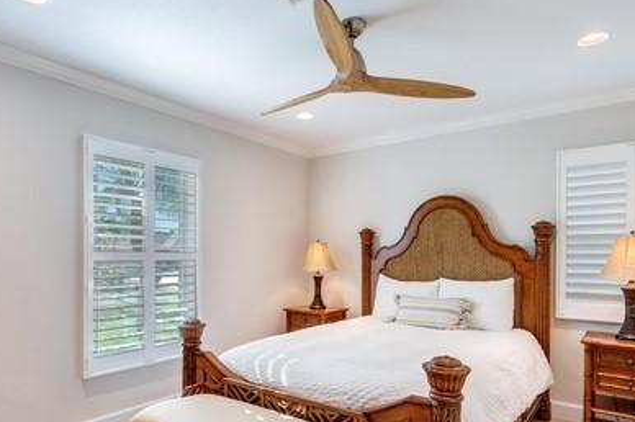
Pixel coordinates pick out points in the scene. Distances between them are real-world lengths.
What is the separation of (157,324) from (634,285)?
3.55 meters

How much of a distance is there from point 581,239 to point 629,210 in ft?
1.21

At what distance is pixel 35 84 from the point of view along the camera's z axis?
2935 millimetres

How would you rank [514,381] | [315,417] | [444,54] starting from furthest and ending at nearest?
[444,54]
[514,381]
[315,417]

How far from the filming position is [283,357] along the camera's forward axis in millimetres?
2483

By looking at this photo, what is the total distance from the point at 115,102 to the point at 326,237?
2578mm

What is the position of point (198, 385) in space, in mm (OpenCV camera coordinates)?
(-719, 1058, 2494)

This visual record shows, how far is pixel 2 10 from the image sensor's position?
2.38 meters

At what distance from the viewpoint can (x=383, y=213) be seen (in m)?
4.61

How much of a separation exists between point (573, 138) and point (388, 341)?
2283mm

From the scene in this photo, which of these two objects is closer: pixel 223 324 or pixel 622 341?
pixel 622 341

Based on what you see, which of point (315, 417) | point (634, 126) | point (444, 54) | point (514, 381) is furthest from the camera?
point (634, 126)

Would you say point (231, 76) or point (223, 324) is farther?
point (223, 324)

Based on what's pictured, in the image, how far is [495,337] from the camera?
311 cm

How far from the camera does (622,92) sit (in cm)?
349

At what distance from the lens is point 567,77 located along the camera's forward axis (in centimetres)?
327

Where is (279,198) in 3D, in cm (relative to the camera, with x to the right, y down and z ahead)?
(-43, -11, 481)

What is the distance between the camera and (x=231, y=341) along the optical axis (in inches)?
161

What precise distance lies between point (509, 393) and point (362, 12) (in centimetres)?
215

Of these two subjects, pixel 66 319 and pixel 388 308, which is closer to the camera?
pixel 66 319

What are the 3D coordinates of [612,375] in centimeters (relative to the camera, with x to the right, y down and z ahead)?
(196, 111, 285)

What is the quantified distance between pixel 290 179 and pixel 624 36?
3.16 metres

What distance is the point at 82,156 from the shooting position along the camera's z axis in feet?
10.2
